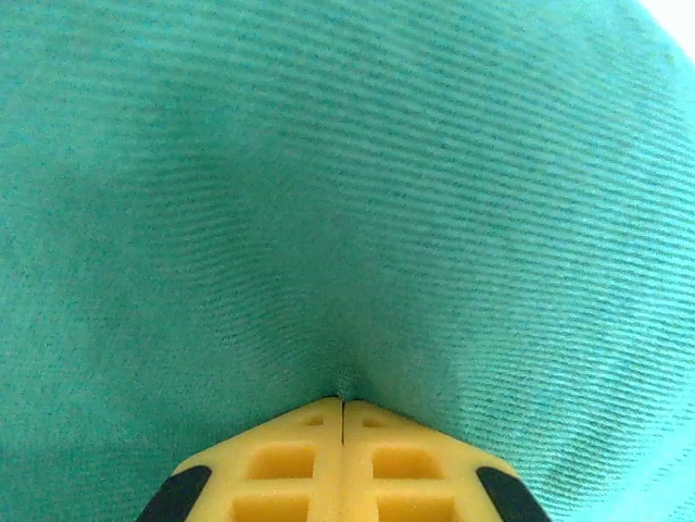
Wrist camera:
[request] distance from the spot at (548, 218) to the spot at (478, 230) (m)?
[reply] 0.011
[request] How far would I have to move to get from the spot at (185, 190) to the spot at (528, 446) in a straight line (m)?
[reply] 0.072
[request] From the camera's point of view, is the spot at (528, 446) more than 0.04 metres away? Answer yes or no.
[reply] yes
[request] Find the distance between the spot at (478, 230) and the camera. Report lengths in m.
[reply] 0.062
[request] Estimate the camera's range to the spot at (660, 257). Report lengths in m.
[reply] 0.066
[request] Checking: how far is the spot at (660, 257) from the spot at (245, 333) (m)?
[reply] 0.069
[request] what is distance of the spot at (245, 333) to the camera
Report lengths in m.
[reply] 0.077
